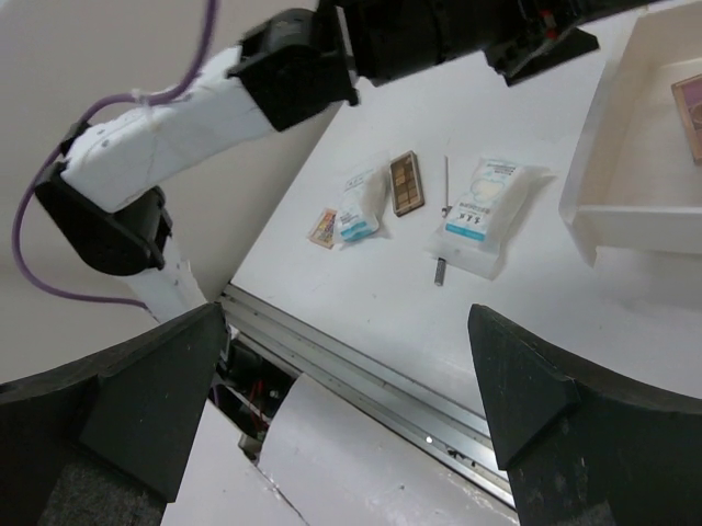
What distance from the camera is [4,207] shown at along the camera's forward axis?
26.55 inches

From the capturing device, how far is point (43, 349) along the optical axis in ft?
2.459

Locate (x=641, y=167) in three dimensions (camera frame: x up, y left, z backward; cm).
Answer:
(8.9, -26.9, -40.9)

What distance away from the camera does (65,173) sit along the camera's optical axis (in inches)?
13.46

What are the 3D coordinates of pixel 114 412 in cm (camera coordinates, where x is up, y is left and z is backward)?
(-3.1, 4.9, -8.6)

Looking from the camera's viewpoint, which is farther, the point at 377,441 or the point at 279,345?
the point at 279,345

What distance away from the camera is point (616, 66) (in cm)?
40.9

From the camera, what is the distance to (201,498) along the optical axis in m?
0.652

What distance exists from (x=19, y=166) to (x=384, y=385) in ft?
2.183

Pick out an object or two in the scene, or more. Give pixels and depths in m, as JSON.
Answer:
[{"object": "metal rail", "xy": [362, 367], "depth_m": 0.605}, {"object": "thin pencil", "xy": [446, 175], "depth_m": 0.688}, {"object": "smaller packet", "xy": [360, 203], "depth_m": 0.710}, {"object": "brown palette", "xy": [406, 181], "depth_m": 0.734}, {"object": "large white-and-blue packet", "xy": [488, 208], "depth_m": 0.557}]

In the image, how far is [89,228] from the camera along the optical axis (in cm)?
37.6

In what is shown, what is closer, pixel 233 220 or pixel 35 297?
pixel 35 297

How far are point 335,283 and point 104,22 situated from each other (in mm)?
593

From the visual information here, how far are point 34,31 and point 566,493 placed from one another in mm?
895

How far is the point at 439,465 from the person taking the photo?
468 mm

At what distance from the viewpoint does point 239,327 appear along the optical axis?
0.828 metres

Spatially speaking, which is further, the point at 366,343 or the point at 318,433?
the point at 366,343

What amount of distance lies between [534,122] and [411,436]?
47.7 centimetres
